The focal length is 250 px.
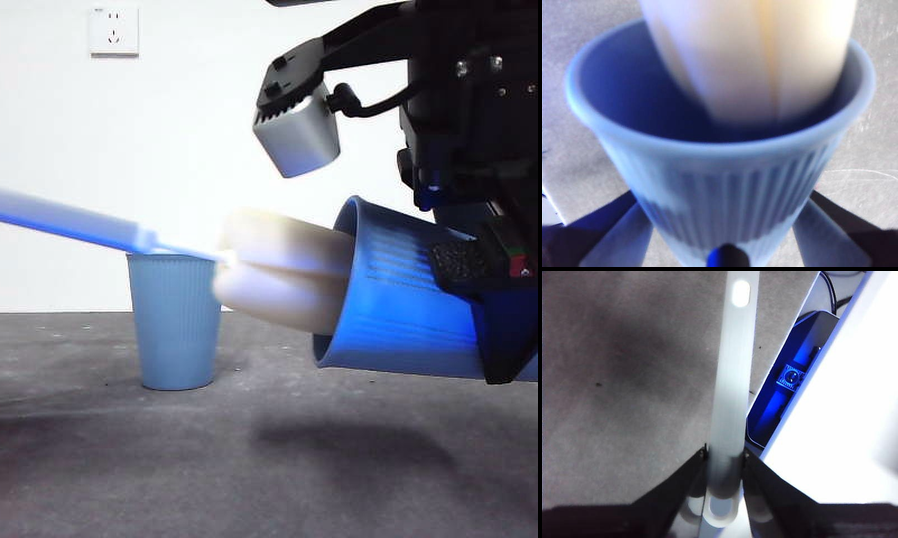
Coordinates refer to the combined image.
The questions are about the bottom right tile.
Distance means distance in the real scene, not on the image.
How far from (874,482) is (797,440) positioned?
0.316 ft

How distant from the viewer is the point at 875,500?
277 mm

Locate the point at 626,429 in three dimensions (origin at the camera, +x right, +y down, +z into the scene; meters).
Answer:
(-0.104, 0.026, 0.271)

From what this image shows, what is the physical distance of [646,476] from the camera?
27.6cm

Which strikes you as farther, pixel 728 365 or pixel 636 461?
pixel 636 461

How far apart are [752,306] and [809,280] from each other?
0.588 feet

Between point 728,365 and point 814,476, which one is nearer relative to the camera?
point 728,365

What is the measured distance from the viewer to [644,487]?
0.909 ft

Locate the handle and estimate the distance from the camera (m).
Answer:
(731,382), 0.117 m

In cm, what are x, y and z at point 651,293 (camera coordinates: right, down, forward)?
(-7.4, -11.4, 26.0)

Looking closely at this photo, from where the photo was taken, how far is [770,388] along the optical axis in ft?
3.107

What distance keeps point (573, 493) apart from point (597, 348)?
0.524ft

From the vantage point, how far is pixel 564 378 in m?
0.266

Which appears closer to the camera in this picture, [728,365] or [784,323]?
[728,365]

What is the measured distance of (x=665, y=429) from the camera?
27.1 cm

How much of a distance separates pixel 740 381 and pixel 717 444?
0.031m

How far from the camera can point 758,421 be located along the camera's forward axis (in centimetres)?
96.7

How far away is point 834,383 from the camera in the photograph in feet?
0.880
